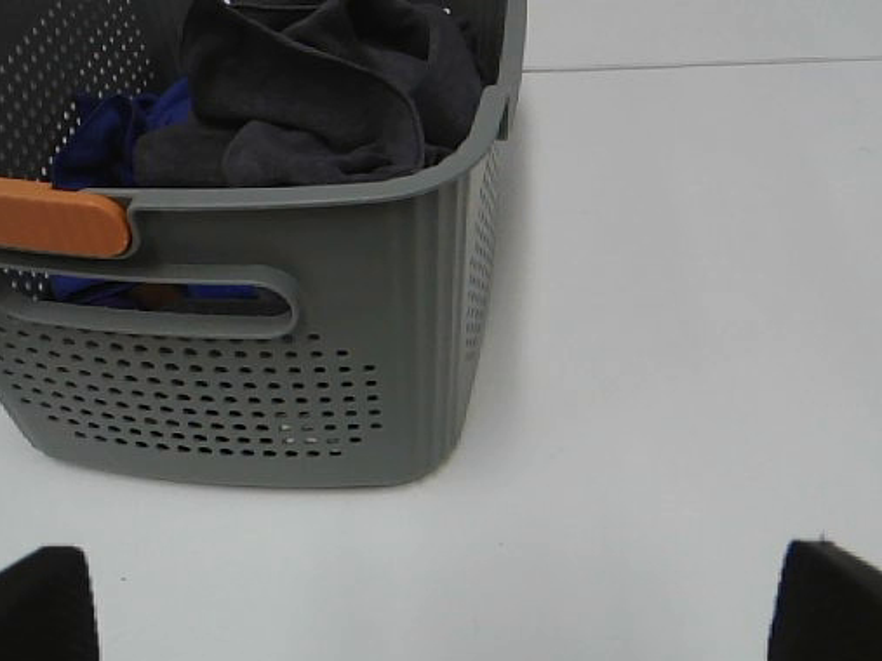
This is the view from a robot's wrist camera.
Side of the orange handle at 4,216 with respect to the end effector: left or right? left
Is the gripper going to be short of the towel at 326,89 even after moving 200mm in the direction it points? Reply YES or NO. YES
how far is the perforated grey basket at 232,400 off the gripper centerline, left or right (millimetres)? 85 to the left
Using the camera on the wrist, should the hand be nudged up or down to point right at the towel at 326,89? up
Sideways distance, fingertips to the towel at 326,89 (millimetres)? 51 to the left
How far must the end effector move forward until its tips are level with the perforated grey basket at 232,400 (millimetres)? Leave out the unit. 249
